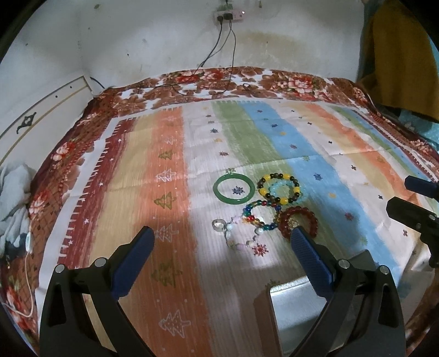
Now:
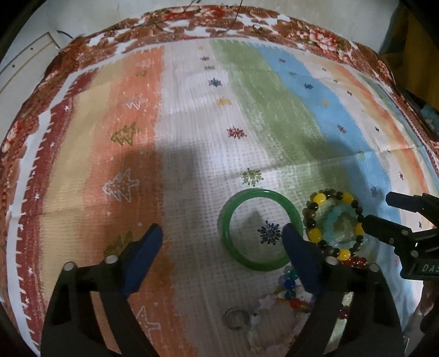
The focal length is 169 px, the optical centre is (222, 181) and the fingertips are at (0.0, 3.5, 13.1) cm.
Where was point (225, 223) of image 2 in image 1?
[216, 187]
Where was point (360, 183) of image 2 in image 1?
[302, 171]
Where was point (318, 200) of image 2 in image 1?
[266, 177]
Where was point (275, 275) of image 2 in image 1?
[240, 207]
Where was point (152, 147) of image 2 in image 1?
[182, 160]
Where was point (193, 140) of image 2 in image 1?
[202, 157]
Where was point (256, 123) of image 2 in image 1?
[235, 149]
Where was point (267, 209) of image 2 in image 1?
[237, 182]
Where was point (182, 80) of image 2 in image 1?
[195, 129]
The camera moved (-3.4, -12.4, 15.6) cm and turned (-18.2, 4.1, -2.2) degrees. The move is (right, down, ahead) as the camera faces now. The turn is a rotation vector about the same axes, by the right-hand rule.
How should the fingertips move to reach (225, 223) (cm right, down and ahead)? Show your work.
Match in image 1: (216, 187)
Lens distortion: small
Without the rotation = (216, 187) rotated by (18.2, -4.1, 2.2) degrees = (204, 131)
Shift in y = 131 − 223 = -92 px
Pixels from centre = 131 − 181 = -50 px
Depth = (focal length × move down − pixels from centre × move ahead) ÷ shift = (169 × (-12.4) − (-50) × 15.6) ÷ (-92) = (-2095.6 − (-780)) ÷ (-92) = -1315.6 ÷ (-92) = 14.3 cm
Right of the camera ≈ 0.3 cm
Down from the camera ≈ 3.7 cm
From the fingertips = (right, down, depth) − fingertips = (0.3, 3.7, 14.3) − (0.0, 3.5, 13.1) = (0.3, 0.2, 1.2) cm
Between the fingers? maybe
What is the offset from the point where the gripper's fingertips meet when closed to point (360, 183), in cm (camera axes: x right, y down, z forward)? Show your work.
Match in image 1: (302, 171)
Lens distortion: too large to triangulate
Estimated depth ≈ 17.4 cm
Right of the camera ≈ 18.9 cm
Down from the camera ≈ 0.3 cm
From the fingertips = (right, down, depth) − fingertips = (18.9, 0.3, 17.4) − (0.0, 3.5, 13.1) = (18.9, -3.2, 4.3) cm
Between the fingers? no
